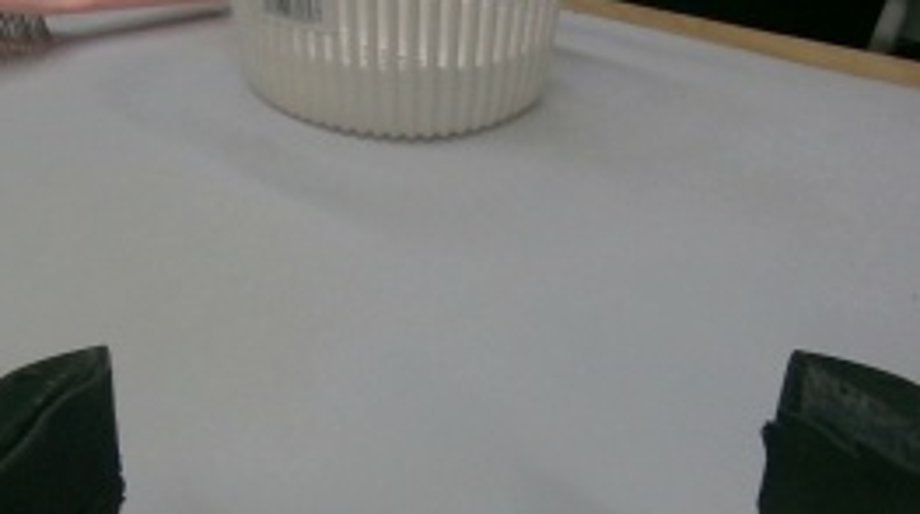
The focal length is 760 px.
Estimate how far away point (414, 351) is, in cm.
22.2
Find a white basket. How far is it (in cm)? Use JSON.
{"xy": [397, 19], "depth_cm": 28.7}
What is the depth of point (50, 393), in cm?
7.6
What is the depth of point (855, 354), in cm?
21.6
